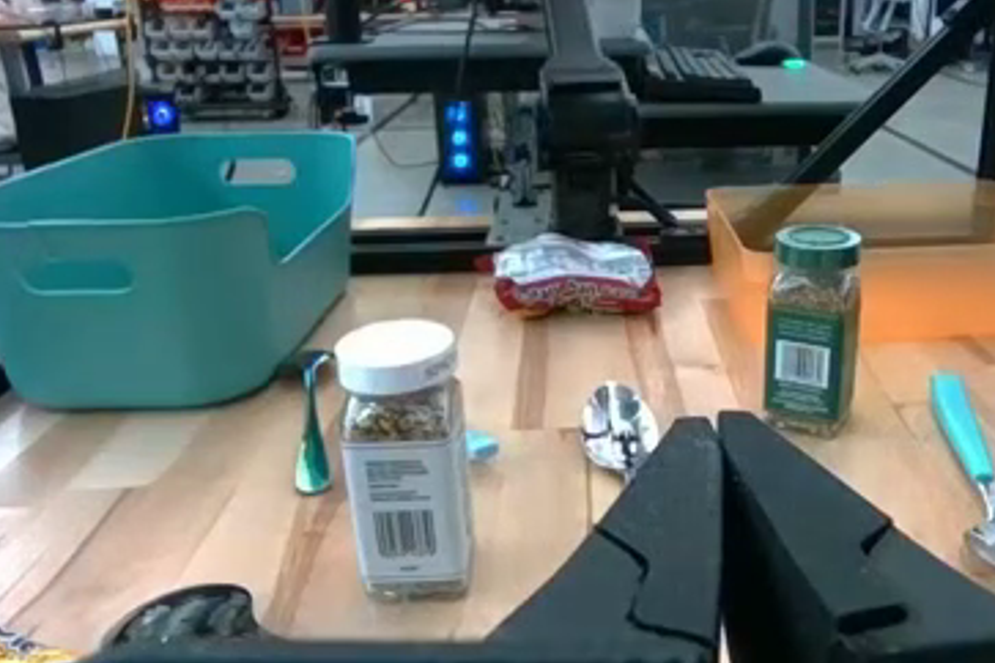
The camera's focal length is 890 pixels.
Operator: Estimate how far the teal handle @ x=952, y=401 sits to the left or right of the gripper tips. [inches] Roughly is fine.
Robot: Right 7in
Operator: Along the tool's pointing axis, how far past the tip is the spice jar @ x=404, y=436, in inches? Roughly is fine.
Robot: 8in
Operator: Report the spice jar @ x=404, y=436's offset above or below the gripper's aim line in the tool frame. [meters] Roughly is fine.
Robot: Down 0.11m
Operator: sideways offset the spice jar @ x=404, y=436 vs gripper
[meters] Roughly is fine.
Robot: Left 0.09m
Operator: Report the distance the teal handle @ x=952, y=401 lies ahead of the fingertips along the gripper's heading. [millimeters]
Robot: 341mm
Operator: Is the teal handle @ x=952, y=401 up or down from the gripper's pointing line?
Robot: Down
